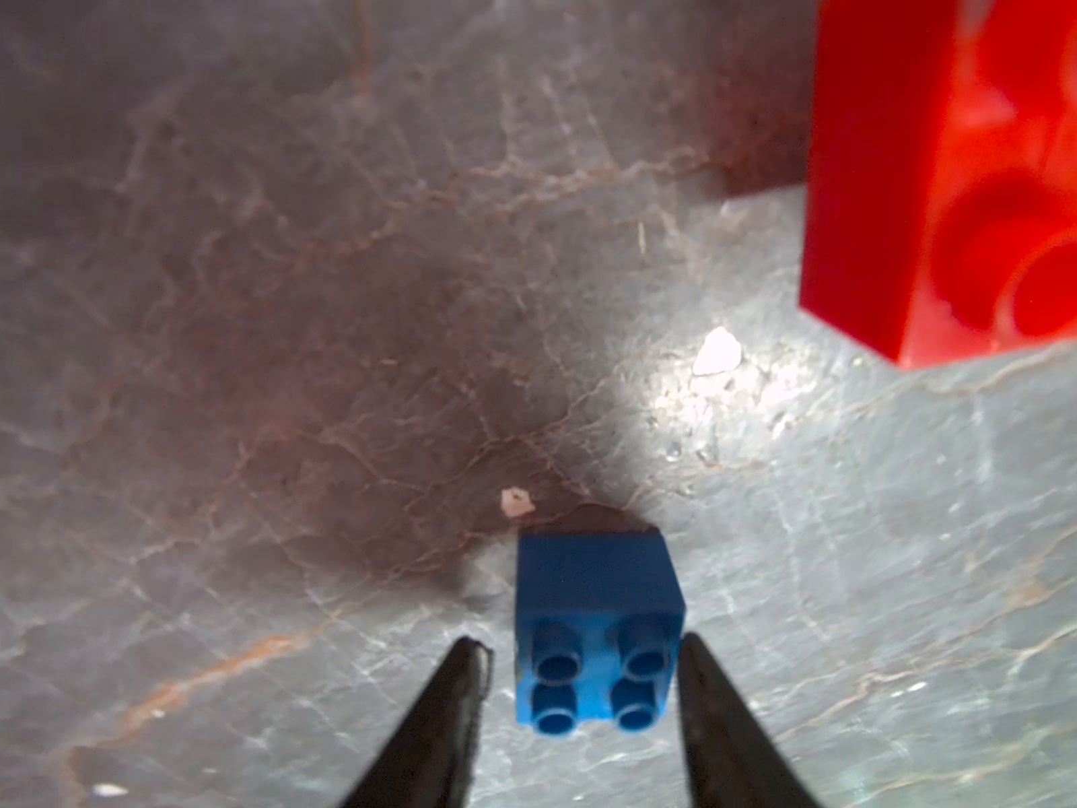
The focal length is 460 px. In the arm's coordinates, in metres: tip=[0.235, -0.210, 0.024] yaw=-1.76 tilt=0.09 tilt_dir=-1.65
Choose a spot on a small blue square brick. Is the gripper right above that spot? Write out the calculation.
Small blue square brick: at (597, 598)
Spot straight below the gripper: (578, 660)
Gap right in the image ≈ 0.003 m
Gap up in the image ≈ 0.020 m
Image right, in the arm's axes = (cos(yaw), sin(yaw)) = (cos(-1.76), sin(-1.76)) = (-0.188, -0.982)
Image up, in the arm's axes = (-sin(yaw), cos(yaw)) = (0.982, -0.188)
Move = gap right · image right + gap up · image up = 0.003 · (-0.188, -0.982) + 0.020 · (0.982, -0.188) = (0.019, -0.007) m
Target = tip + move = (0.235, -0.210) + (0.019, -0.007) = (0.254, -0.217) m
Distance to move = √(0.019² + (-0.007)²) = 0.02025 m
Lined up (within 0.02 m)? 0.02025 ≥ 0.02, so no
